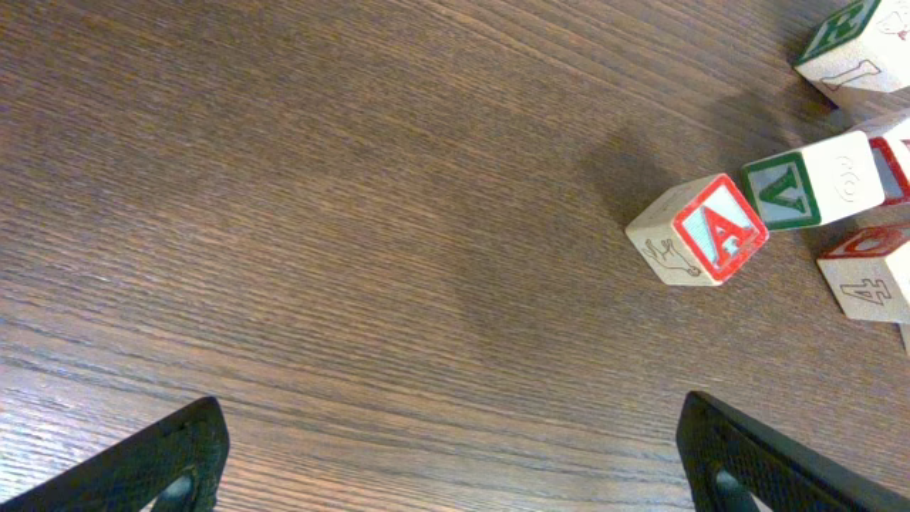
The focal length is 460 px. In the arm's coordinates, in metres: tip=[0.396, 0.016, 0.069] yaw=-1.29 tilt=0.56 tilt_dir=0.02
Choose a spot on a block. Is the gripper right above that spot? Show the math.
Block: pixel (697, 233)
Going straight down, the gripper lands at: (419, 364)
Error right in the image ≈ 0.094 m
Error up in the image ≈ 0.048 m
Image right, in the arm's axes = (cos(yaw), sin(yaw)) = (cos(-1.29), sin(-1.29)) = (0.277, -0.961)
Image up, in the arm's axes = (-sin(yaw), cos(yaw)) = (0.961, 0.277)
Move = error right × image right + error up × image up = 0.094 × (0.277, -0.961) + 0.048 × (0.961, 0.277) = (0.072, -0.077) m
New position = tip + move = (0.396, 0.016) + (0.072, -0.077) = (0.468, -0.061) m
Length of the move = √(0.072² + (-0.077)²) = 0.105 m
Lined up (within 0.02 m)? 0.105 ≥ 0.02, so no
